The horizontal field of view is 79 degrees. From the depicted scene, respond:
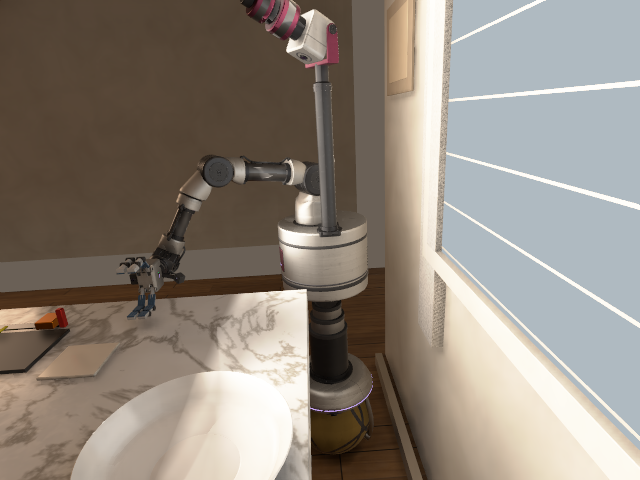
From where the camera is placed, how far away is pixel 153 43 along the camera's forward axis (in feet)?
12.791

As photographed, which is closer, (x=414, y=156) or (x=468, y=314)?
(x=468, y=314)

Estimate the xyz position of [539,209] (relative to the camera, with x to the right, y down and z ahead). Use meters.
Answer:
(0.376, -0.052, 0.665)

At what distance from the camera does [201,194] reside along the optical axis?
1.212 meters

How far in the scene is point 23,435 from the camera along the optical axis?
0.712 meters

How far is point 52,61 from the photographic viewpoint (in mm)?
3914

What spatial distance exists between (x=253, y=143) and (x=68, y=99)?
1.941 metres

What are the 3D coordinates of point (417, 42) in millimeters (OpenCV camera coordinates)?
(342, -692, 1359)

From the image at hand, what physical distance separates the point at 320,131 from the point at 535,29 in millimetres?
681

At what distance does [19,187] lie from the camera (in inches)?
168.77

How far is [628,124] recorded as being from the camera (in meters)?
0.471

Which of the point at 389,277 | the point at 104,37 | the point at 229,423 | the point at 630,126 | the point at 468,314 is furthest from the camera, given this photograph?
the point at 104,37

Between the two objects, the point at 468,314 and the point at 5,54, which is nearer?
the point at 468,314

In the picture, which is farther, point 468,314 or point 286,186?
point 286,186

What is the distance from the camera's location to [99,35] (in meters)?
3.858

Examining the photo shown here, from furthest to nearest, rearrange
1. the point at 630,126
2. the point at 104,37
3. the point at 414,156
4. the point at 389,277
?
the point at 104,37
the point at 389,277
the point at 414,156
the point at 630,126

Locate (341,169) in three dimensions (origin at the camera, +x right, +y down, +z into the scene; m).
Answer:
(0.242, -0.793, 4.362)

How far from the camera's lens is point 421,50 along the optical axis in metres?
1.320

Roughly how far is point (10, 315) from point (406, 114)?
5.034 ft

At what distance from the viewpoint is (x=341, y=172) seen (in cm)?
437.3

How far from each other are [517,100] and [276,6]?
686 mm

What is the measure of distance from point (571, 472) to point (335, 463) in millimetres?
1250

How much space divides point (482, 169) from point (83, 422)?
967 mm
